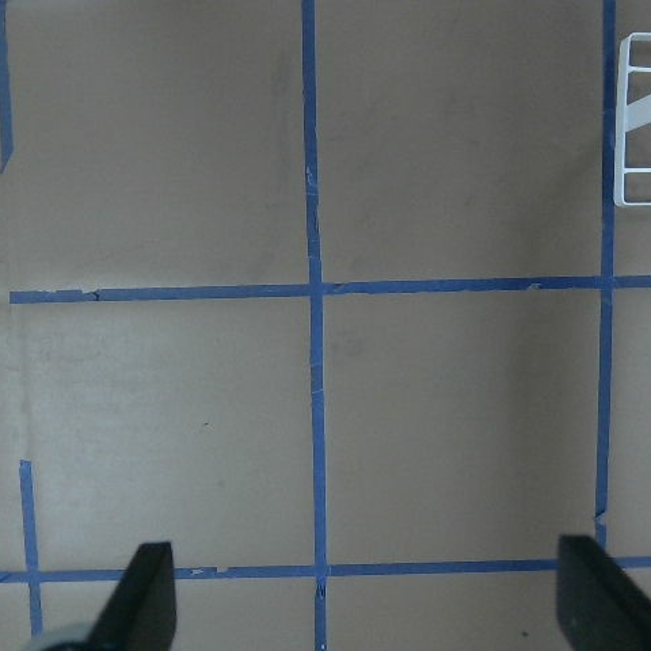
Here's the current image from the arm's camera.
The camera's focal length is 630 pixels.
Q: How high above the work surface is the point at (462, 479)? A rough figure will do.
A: 0mm.
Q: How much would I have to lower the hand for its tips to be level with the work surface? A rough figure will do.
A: 361mm.
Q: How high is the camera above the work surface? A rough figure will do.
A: 514mm.
